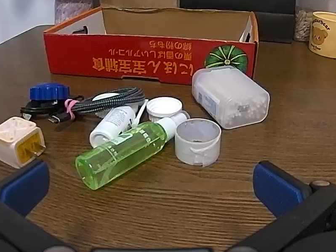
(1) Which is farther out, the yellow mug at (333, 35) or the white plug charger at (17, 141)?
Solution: It's the yellow mug.
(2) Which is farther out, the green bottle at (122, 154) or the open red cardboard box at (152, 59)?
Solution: It's the open red cardboard box.
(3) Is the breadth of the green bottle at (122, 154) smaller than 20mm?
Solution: No.
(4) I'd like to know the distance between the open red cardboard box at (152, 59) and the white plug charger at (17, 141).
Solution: Around 23.3cm.
